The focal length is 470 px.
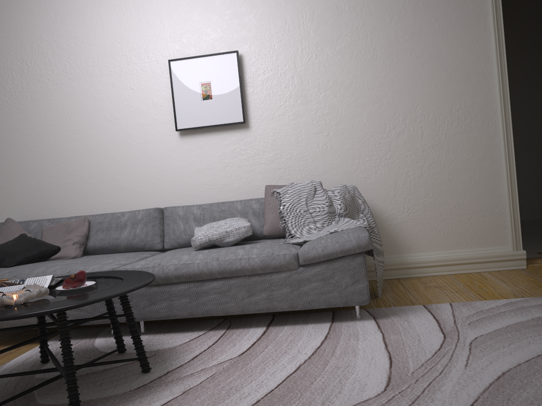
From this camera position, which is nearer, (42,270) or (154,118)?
(42,270)

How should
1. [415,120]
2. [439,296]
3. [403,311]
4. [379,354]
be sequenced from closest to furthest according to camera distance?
[379,354]
[403,311]
[439,296]
[415,120]

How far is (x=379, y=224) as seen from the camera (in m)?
3.70

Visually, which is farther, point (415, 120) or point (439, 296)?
point (415, 120)

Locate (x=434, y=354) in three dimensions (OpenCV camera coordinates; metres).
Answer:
(0.62, 0.66, 2.03)

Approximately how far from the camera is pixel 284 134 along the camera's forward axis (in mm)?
3754

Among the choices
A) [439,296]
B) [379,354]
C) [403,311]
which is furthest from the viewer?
[439,296]

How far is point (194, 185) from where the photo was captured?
386cm

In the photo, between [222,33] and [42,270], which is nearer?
[42,270]

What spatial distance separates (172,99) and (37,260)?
5.14 ft

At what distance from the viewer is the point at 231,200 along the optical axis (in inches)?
151

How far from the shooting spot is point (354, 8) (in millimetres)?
3648

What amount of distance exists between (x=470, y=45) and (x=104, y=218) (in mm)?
3093

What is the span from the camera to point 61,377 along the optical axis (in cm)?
214

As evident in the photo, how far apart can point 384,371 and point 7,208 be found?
142 inches

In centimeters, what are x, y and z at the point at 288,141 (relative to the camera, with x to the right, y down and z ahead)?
(-1, -50, 375)

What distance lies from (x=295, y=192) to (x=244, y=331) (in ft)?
3.50

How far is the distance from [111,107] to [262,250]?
2075 millimetres

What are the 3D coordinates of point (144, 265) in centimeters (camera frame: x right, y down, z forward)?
(-85, 37, 276)

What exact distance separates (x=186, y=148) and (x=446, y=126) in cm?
207

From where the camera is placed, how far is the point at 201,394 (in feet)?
6.11

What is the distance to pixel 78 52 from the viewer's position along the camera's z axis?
392 centimetres

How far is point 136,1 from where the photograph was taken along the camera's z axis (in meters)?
3.85
